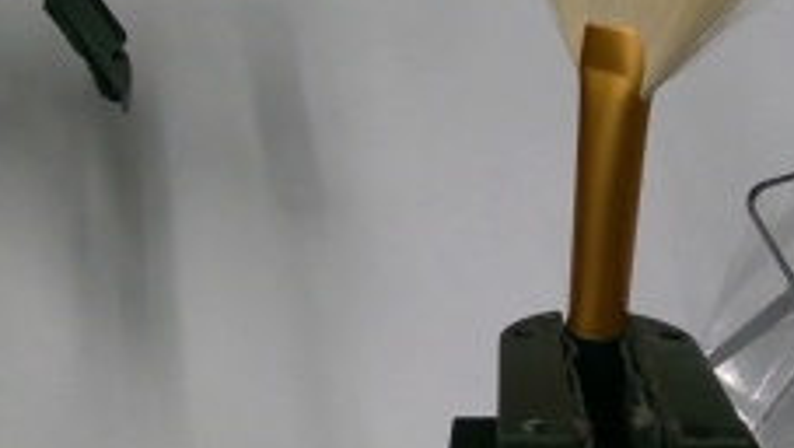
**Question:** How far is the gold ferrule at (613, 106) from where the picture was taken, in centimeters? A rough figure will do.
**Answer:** About 8 cm.

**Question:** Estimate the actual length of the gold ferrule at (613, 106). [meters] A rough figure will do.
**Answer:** About 0.04 m.

